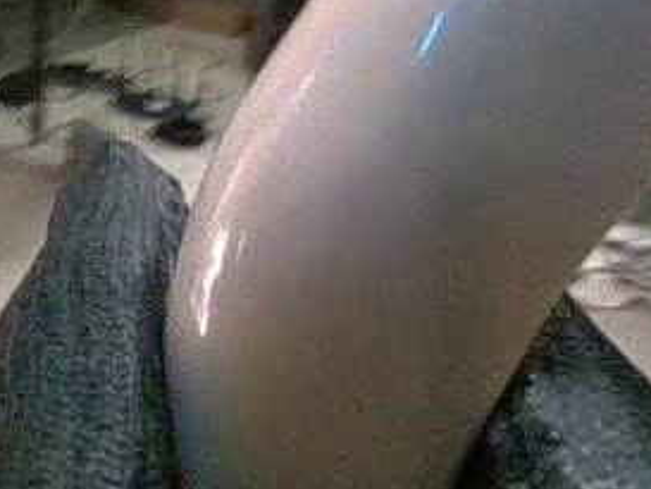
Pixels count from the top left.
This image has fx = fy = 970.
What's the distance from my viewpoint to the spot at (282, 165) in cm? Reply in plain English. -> It's about 6.1 centimetres away.
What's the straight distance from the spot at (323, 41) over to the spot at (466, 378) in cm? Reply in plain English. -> They're about 2.3 centimetres apart.
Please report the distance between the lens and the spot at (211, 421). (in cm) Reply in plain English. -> About 6.4 centimetres from the camera.
